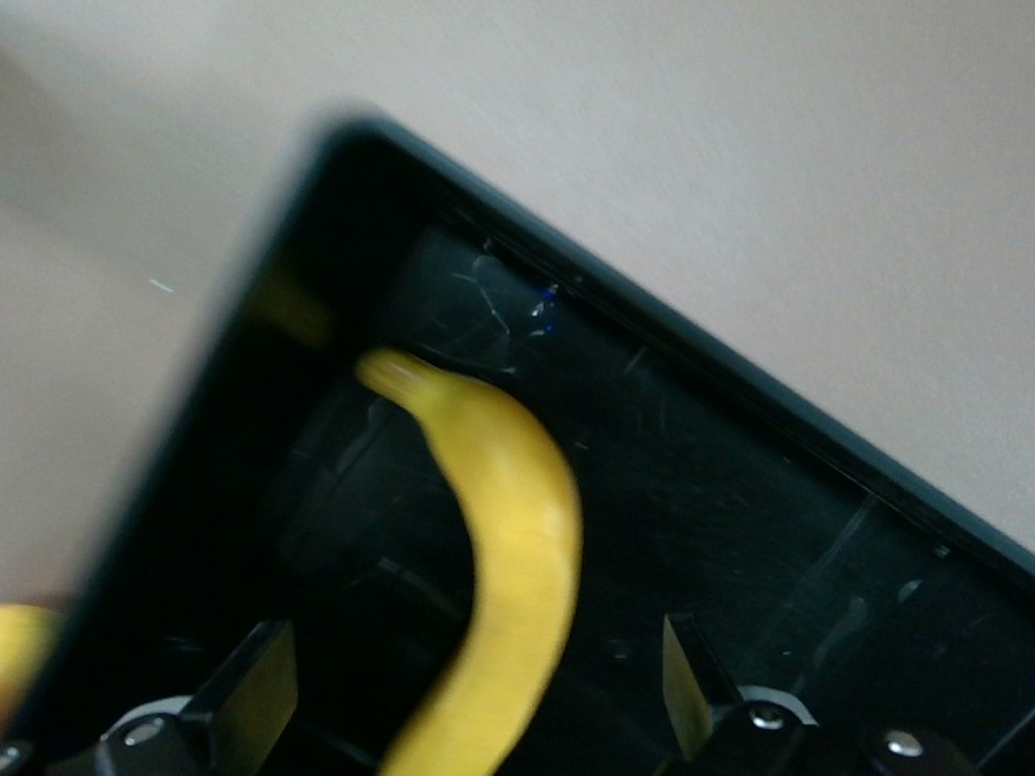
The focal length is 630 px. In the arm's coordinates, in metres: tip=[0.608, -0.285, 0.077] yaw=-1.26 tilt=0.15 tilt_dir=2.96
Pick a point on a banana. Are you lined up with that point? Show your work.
Banana: at (508, 476)
Spot straight below the gripper: (502, 546)
Error right in the picture ≈ 0.003 m
Error up in the picture ≈ 0.024 m
Picture right, in the arm's axes = (cos(yaw), sin(yaw)) = (cos(-1.26), sin(-1.26)) = (0.306, -0.952)
Picture up, in the arm's axes = (-sin(yaw), cos(yaw)) = (0.952, 0.306)
Move = error right × picture right + error up × picture up = 0.003 × (0.306, -0.952) + 0.024 × (0.952, 0.306) = (0.024, 0.004) m
Goal = tip + move = (0.608, -0.285) + (0.024, 0.004) = (0.632, -0.281) m
Length of the move = √(0.024² + 0.004²) = 0.024 m
Lined up (within 0.02 m)? 0.024 ≥ 0.02, so no
